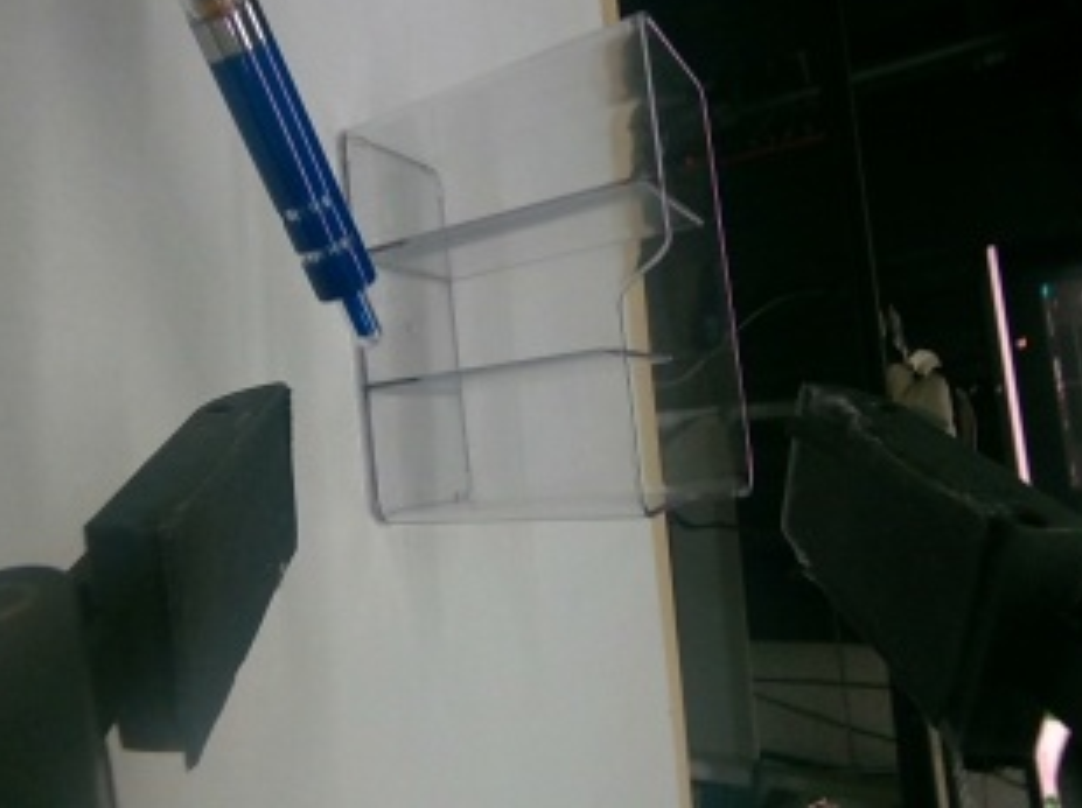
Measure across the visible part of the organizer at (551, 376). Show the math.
Real span ≈ 12.1 cm
Edge pixels: (514, 67), (564, 515)
Span in the image = √((564 - 514)² + (515 - 67)²) = 451 px
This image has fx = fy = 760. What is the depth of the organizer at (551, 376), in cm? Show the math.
Distance from the camera = focal length · real span / span in the image = 760 · 12.1 / 451 = 20.4 cm
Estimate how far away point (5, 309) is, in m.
0.15
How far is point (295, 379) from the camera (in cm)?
21.3
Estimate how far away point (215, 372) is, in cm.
18.9
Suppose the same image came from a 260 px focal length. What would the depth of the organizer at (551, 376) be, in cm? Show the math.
Distance from the camera = focal length · real span / span in the image = 260 · 12.1 / 451 = 7.0 cm
